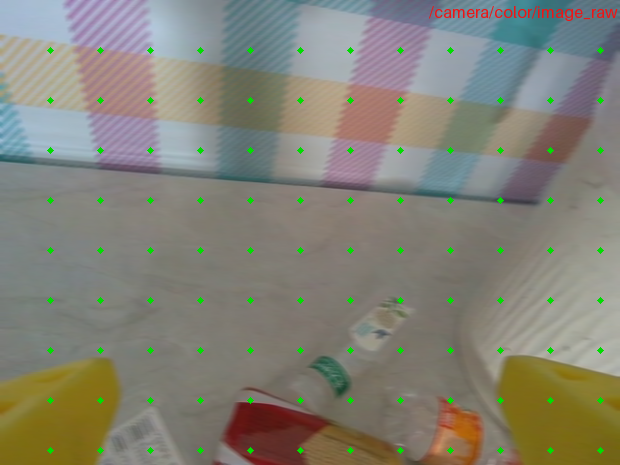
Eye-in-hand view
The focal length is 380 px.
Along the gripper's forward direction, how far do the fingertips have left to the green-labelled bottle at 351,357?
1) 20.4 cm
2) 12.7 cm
1
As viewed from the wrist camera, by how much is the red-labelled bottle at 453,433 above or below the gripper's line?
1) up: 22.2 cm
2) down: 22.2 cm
2
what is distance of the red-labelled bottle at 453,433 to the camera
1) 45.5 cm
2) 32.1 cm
2
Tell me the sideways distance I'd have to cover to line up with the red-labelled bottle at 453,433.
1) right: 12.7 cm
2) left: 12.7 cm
1
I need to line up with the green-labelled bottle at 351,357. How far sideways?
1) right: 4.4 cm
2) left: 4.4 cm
1
